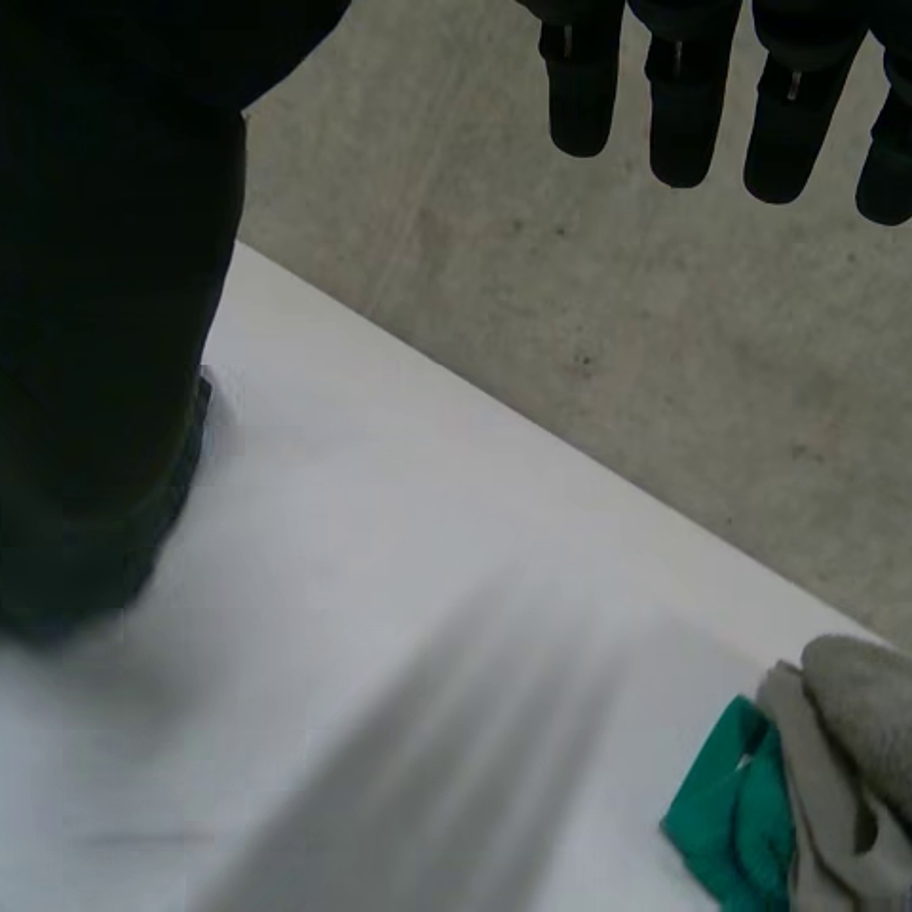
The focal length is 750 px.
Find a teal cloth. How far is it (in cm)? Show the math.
Pixel: (728, 821)
Edges: (668, 812), (787, 801)
Size in the image = sqrt((787 - 668)**2 + (812 - 801)**2) = 120 px
Real size ~ 5.3 cm
Distance = focal length * real size / size in the image = 750 * 5.3 / 120 = 33.1 cm
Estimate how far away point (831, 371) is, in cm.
62.1
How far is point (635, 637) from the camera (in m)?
0.471
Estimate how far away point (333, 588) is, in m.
0.377
